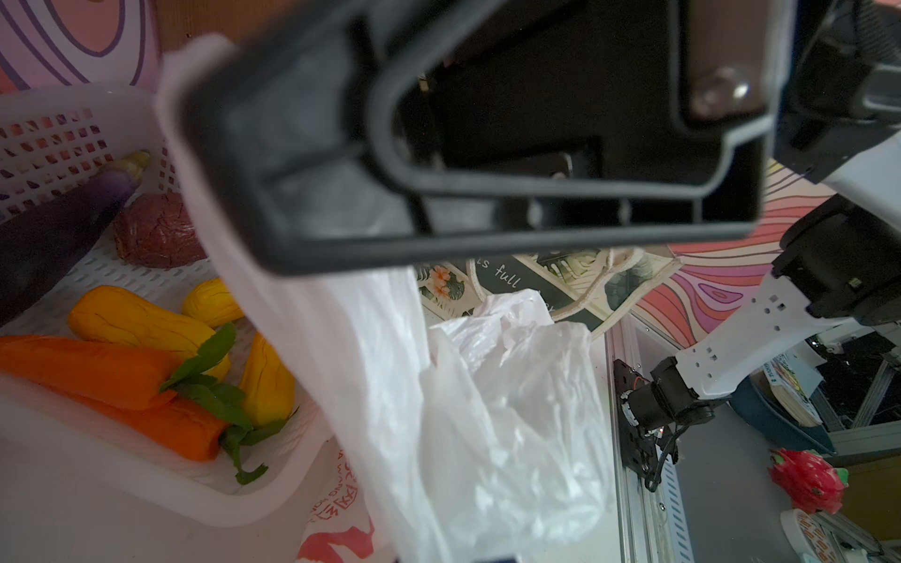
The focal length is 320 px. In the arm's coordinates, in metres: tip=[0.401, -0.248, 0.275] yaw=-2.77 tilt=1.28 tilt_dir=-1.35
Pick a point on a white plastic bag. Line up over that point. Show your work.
White plastic bag: pixel (439, 442)
Going straight down, the gripper lands at: (306, 559)
Offset right in the picture ≈ -0.010 m (measured in the arm's xy plane; from this camera angle, the point appears right of the landing spot)
Offset up in the picture ≈ -0.001 m
Picture right, in the arm's axes = (cos(yaw), sin(yaw)) = (cos(-2.77), sin(-2.77)) = (-0.932, -0.363)
Picture up, in the arm's axes = (-sin(yaw), cos(yaw)) = (0.363, -0.932)
Move = offset right * picture right + offset up * picture up = -0.010 * (-0.932, -0.363) + (-0.001) * (0.363, -0.932) = (0.009, 0.005) m
Target = tip + move = (0.401, -0.248) + (0.009, 0.005) = (0.410, -0.243) m
Length of the move = sqrt(0.009^2 + 0.005^2) = 0.010 m
Already lined up (within 0.02 m)? 0.010 < 0.02, so yes
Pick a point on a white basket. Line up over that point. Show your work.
White basket: pixel (148, 472)
Going straight down, the gripper lands at: (306, 559)
Offset right in the picture ≈ -0.108 m
Offset up in the picture ≈ 0.022 m
Picture right, in the arm's axes = (cos(yaw), sin(yaw)) = (cos(-2.77), sin(-2.77)) = (-0.932, -0.363)
Picture up, in the arm's axes = (-sin(yaw), cos(yaw)) = (0.363, -0.932)
Move = offset right * picture right + offset up * picture up = -0.108 * (-0.932, -0.363) + 0.022 * (0.363, -0.932) = (0.109, 0.019) m
Target = tip + move = (0.401, -0.248) + (0.109, 0.019) = (0.510, -0.229) m
Length of the move = sqrt(0.109^2 + 0.019^2) = 0.111 m
Already lined up (within 0.02 m)? 0.111 >= 0.02, so no
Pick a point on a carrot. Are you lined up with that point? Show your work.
Carrot: pixel (114, 374)
Going straight down, the gripper lands at: (306, 559)
Offset right in the picture ≈ -0.166 m
Offset up in the picture ≈ 0.082 m
Picture right, in the arm's axes = (cos(yaw), sin(yaw)) = (cos(-2.77), sin(-2.77)) = (-0.932, -0.363)
Picture up, in the arm's axes = (-sin(yaw), cos(yaw)) = (0.363, -0.932)
Move = offset right * picture right + offset up * picture up = -0.166 * (-0.932, -0.363) + 0.082 * (0.363, -0.932) = (0.184, -0.016) m
Target = tip + move = (0.401, -0.248) + (0.184, -0.016) = (0.585, -0.264) m
Length of the move = sqrt(0.184^2 + (-0.016)^2) = 0.185 m
Lined up (within 0.02 m)? 0.185 >= 0.02, so no
